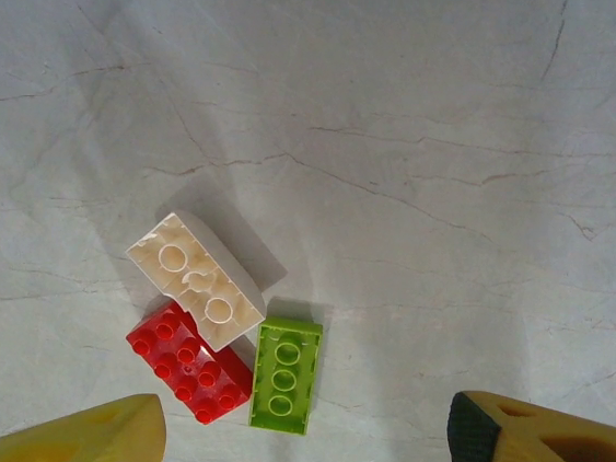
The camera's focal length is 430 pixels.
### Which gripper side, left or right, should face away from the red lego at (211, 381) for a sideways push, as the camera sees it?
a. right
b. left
a

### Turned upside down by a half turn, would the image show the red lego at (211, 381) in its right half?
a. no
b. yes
b

